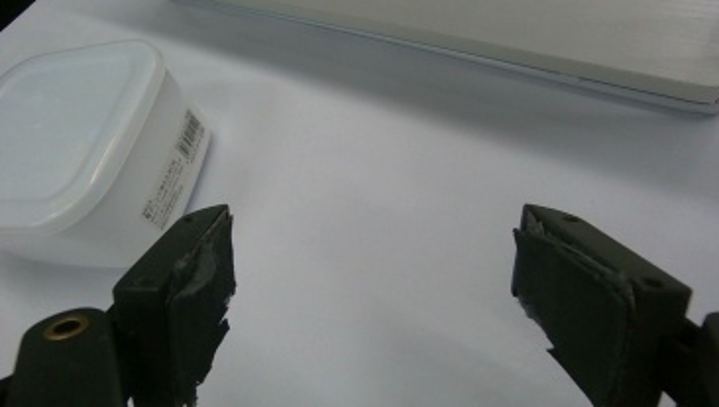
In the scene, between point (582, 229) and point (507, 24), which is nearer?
point (582, 229)

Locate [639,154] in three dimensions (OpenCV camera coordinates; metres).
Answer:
(0.119, -0.021, 0.188)

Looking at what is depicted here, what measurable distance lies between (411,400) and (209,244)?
0.373 ft

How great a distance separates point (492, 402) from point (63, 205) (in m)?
0.187

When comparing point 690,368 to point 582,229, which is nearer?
point 690,368

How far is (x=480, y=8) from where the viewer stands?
0.235 metres

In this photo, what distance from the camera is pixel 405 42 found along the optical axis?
254mm

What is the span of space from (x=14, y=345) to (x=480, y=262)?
24.9cm

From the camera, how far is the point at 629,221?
17.5 centimetres

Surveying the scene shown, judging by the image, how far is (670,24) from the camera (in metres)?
0.197

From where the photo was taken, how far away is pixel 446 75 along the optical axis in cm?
23.8

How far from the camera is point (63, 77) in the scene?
21.7 cm

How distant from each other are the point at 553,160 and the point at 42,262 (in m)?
0.286

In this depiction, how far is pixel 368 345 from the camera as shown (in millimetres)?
177

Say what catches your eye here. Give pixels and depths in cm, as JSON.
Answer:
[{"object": "tub", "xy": [59, 154], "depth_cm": 18.9}]

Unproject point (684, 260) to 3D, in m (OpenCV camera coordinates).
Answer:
(0.120, 0.021, 0.164)

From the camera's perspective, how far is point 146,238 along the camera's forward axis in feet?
0.692

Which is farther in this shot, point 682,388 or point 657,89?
point 657,89
